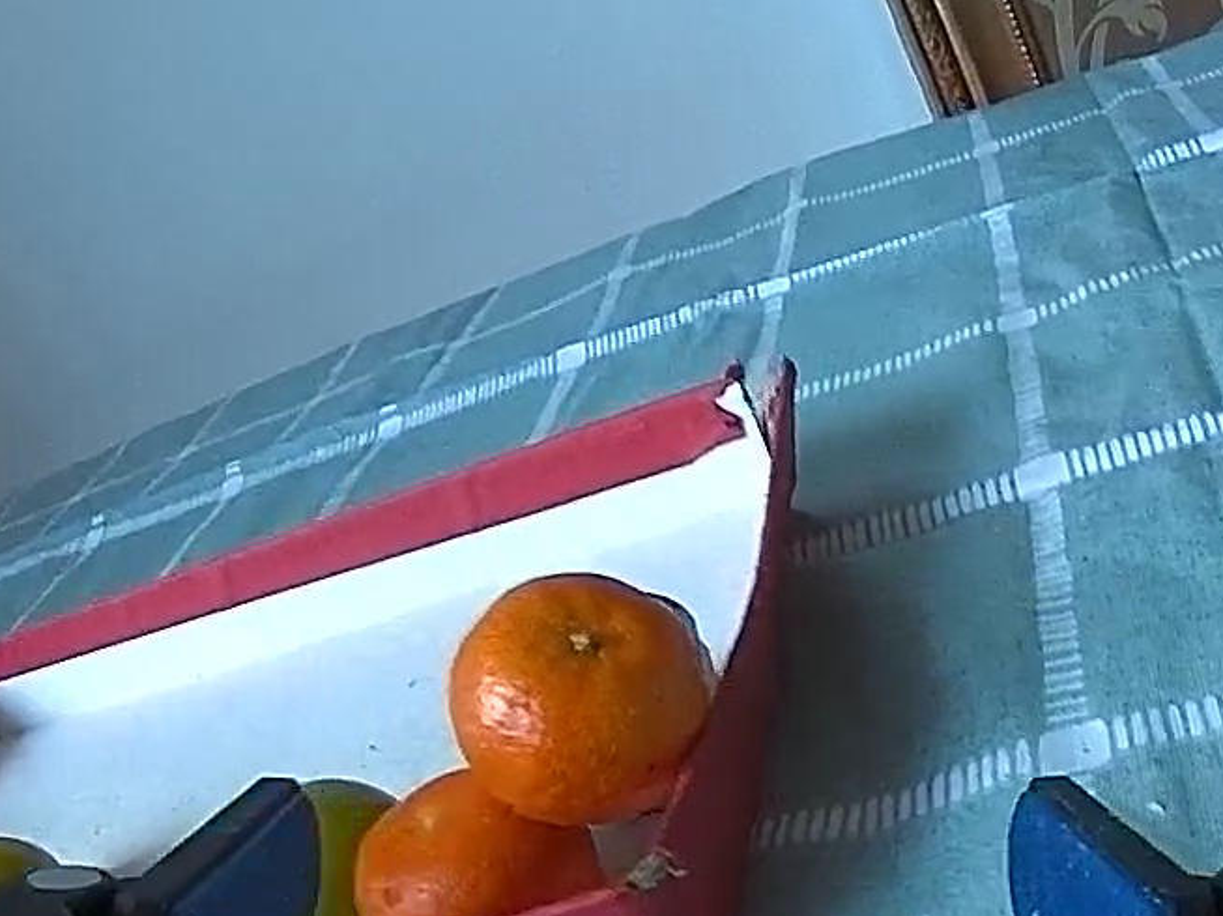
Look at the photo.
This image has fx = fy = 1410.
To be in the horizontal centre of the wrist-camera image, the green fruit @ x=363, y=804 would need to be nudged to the right.
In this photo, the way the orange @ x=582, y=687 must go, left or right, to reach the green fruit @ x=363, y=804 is left.
